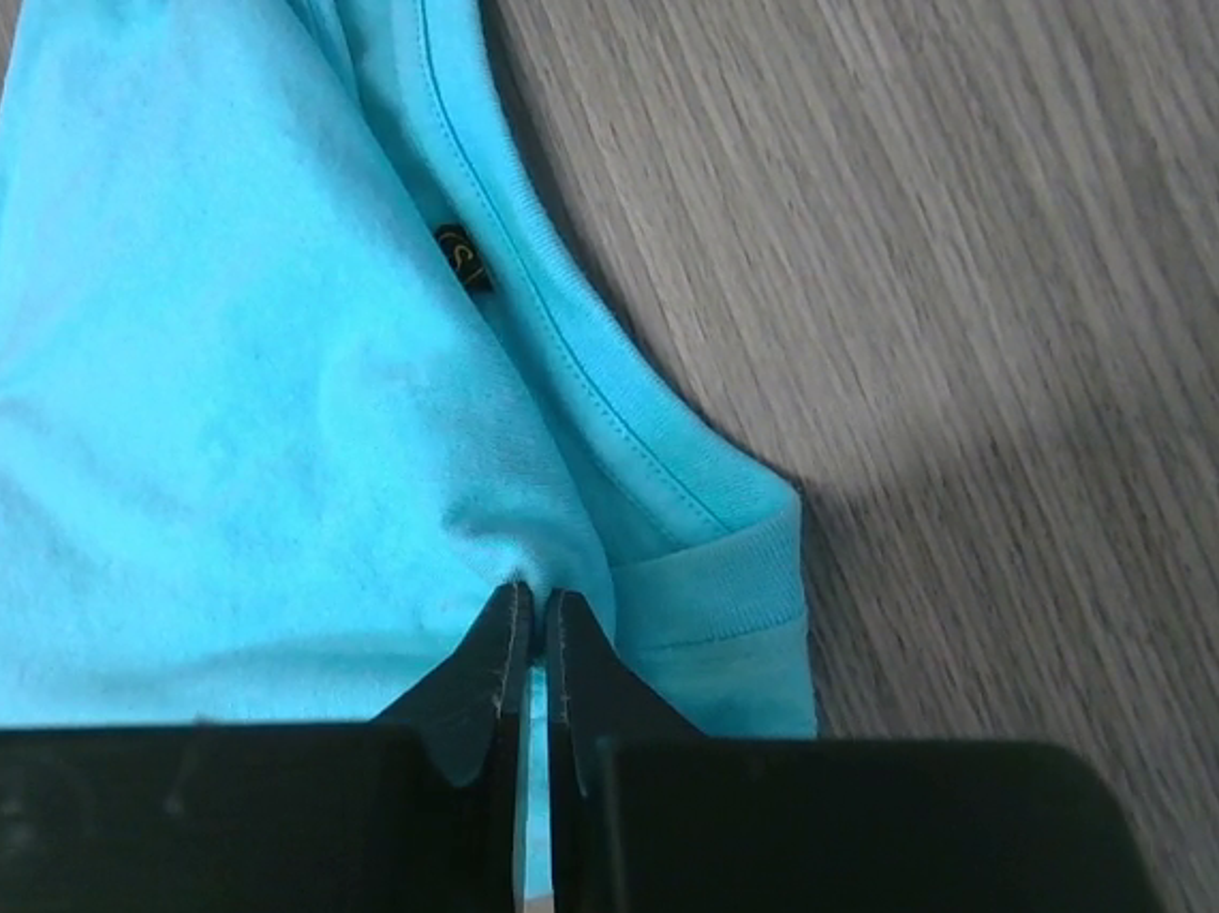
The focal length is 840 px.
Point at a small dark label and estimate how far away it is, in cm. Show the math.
Pixel: (463, 257)
Edge pixels: (447, 225), (479, 289)
Size in pixels = √((479 - 447)² + (289 - 225)²) = 72 px
True size ≈ 1.5 cm
Depth = focal length · true size / size in pixels = 840 · 1.5 / 72 = 17.5 cm
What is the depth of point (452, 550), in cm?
15.9
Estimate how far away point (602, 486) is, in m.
0.164
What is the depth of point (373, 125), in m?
0.179
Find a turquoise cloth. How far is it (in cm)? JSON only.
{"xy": [225, 450], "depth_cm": 19.6}
